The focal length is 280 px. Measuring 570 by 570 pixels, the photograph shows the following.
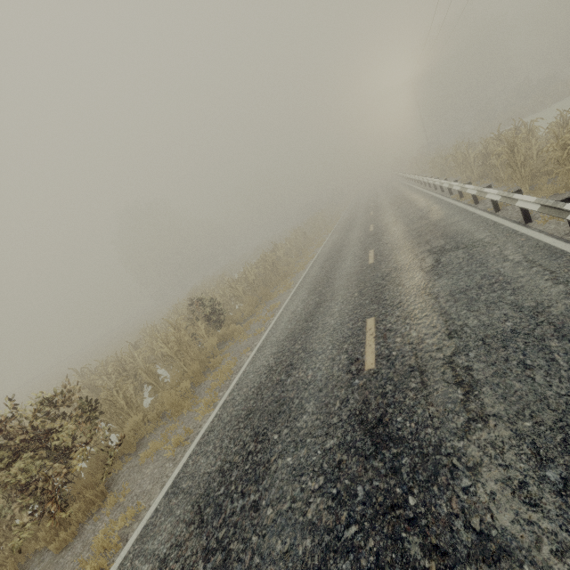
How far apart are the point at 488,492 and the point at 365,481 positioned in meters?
1.09

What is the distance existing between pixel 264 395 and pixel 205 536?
8.01 feet

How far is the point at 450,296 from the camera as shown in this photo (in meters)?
5.42

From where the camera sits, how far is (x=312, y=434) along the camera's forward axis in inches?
157

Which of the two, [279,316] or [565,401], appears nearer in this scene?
[565,401]

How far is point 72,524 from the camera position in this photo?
5270mm

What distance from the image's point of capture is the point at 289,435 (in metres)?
4.22

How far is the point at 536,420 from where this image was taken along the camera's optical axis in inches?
106

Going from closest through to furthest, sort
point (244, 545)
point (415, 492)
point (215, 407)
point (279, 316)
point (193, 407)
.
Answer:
1. point (415, 492)
2. point (244, 545)
3. point (215, 407)
4. point (193, 407)
5. point (279, 316)

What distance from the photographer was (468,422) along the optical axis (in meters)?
3.00

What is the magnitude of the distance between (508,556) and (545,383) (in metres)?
1.76

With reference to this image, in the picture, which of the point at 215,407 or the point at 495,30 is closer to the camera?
the point at 215,407

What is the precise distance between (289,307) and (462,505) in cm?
821

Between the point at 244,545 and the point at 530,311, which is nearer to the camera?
the point at 244,545

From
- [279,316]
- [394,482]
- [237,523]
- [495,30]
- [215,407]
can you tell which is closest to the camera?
[394,482]

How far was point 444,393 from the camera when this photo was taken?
3480 mm

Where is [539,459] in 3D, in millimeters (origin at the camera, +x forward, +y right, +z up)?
(2410, 2150, -1472)

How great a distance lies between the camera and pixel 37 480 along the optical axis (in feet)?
18.1
